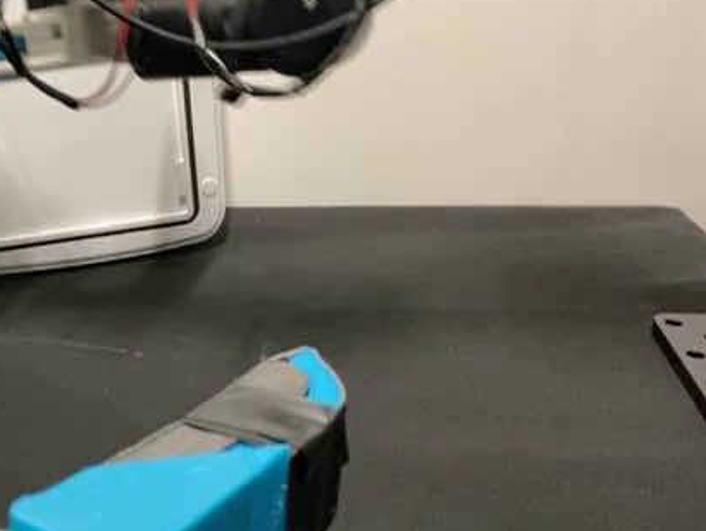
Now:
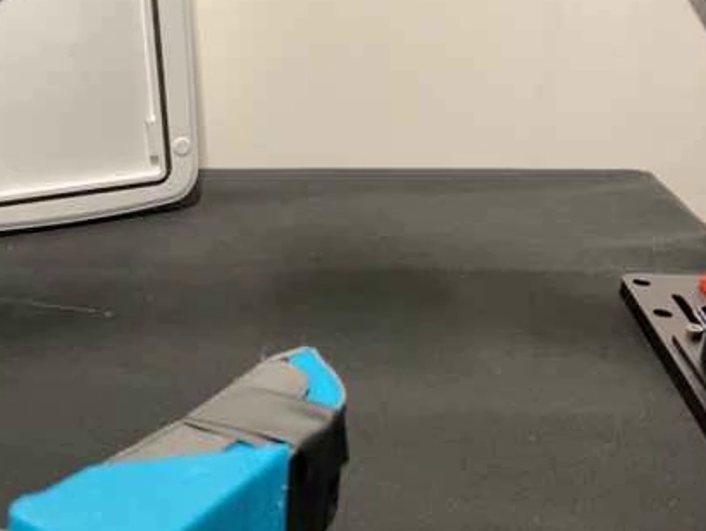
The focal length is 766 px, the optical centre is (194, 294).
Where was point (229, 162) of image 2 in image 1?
[256, 201]
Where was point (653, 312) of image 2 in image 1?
[686, 354]
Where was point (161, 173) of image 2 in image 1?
[188, 212]
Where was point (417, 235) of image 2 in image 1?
[444, 273]
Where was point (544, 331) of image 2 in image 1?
[574, 372]
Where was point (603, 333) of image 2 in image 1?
[634, 374]
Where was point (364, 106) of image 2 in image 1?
[389, 144]
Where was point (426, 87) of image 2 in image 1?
[450, 125]
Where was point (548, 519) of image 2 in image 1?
out of view
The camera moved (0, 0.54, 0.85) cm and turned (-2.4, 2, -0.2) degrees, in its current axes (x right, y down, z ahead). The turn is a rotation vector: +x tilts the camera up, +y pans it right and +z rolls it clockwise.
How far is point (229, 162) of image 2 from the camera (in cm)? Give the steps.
Same point in image 1: (256, 201)
Lens distortion: small
Without the rotation = (256, 201) rotated by (2.4, -2, 0.2) degrees = (230, 169)
Parallax in y = 169 - 162 = 7 px, too small to triangulate
Depth by eye ≈ 83.1 cm
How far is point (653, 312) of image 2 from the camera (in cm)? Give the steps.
Same point in image 1: (686, 354)
Lens distortion: too large to triangulate
Depth by eye ≈ 46.1 cm
